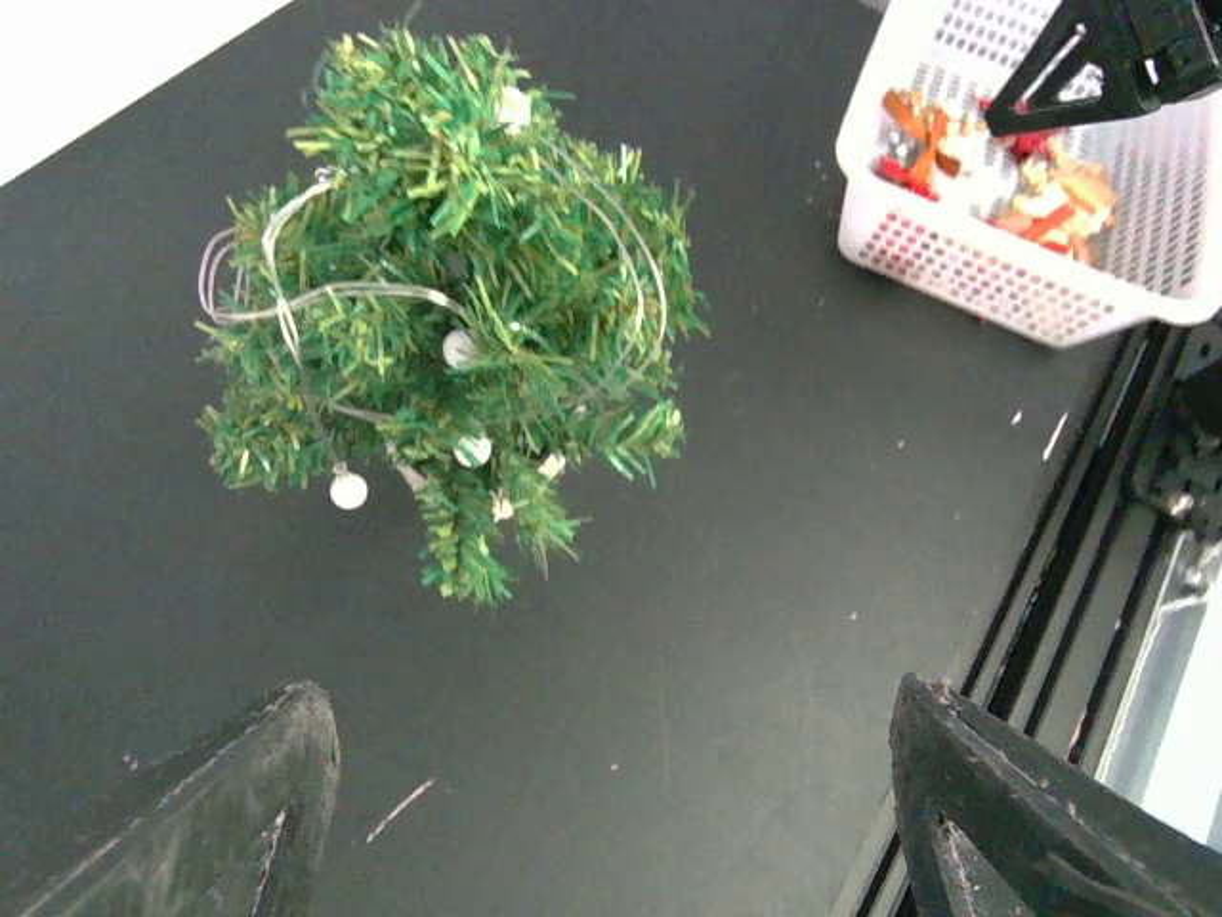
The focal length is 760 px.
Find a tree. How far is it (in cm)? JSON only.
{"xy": [461, 310], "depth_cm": 25.5}
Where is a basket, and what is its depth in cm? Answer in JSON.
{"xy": [951, 48], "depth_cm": 67.8}
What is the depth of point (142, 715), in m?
0.397
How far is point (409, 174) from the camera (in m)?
0.218
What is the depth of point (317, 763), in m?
0.090
